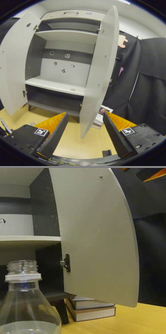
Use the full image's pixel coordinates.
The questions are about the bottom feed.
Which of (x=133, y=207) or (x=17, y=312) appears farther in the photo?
(x=133, y=207)

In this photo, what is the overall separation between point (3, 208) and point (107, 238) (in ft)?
1.76

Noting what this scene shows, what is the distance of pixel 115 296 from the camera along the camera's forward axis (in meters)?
0.29

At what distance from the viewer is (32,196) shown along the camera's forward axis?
67.7 centimetres

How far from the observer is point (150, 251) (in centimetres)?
113.8

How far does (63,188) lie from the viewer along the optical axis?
0.45 meters

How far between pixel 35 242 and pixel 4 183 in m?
0.51

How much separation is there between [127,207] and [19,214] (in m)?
0.55

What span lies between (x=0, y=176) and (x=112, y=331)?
869mm

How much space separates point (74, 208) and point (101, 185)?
0.397ft

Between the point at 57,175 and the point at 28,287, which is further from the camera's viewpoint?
the point at 57,175

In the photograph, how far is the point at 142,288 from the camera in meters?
1.05

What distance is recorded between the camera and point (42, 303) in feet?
0.31

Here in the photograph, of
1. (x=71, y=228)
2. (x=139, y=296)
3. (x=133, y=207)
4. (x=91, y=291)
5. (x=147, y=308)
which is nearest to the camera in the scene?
(x=91, y=291)

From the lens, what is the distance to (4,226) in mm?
579

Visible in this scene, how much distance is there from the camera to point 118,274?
29.5cm

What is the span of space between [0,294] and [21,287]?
42.2 centimetres

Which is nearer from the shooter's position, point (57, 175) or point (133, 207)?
point (57, 175)

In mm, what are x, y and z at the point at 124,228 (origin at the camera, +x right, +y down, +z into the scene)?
(87, -53, 287)

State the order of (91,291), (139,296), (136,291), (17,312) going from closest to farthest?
(17,312), (136,291), (91,291), (139,296)

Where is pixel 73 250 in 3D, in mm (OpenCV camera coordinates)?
(-27, -1, 412)

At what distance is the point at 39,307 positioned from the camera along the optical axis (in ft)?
0.30

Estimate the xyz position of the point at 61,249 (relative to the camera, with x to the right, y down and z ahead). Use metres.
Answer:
(-0.068, -0.005, 0.458)
